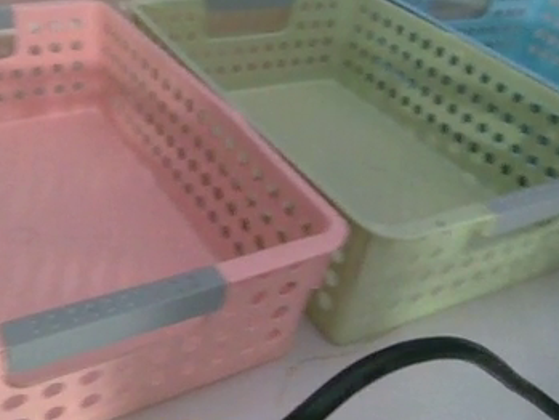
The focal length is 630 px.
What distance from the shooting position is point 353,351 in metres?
0.322

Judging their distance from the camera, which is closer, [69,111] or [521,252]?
[521,252]

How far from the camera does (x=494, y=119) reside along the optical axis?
1.485ft

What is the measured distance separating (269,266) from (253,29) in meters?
0.319

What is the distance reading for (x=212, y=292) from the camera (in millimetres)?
223

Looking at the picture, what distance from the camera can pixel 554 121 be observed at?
1.366 feet

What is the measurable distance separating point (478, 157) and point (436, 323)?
16.2 cm

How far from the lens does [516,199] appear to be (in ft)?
0.997

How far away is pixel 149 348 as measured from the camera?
23.8 cm

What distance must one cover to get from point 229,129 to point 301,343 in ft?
0.377

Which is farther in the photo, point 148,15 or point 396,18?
point 396,18

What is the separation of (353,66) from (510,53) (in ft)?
0.664

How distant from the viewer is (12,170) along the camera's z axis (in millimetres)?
390

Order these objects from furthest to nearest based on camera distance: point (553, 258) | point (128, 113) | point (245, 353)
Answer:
point (128, 113), point (553, 258), point (245, 353)

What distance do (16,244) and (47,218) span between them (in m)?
0.028

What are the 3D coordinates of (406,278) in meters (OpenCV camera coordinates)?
(0.058, 0.032, 0.300)

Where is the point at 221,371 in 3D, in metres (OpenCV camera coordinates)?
(-0.026, 0.073, 0.282)

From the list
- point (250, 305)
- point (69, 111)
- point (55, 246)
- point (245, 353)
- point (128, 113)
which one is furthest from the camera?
point (69, 111)

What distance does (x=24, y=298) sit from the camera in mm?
305

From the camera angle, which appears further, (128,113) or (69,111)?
(69,111)

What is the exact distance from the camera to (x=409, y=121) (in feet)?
1.692

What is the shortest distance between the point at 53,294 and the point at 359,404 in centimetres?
16.0

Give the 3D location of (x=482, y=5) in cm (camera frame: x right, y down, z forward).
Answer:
(18.8, -19.1, 62.0)
